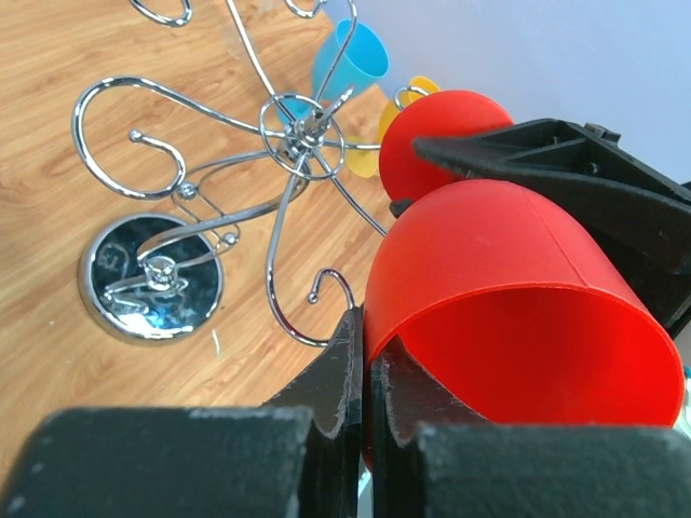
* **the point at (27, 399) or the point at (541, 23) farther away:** the point at (541, 23)
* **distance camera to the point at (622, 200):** 17 centimeters
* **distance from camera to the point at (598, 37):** 65 centimeters
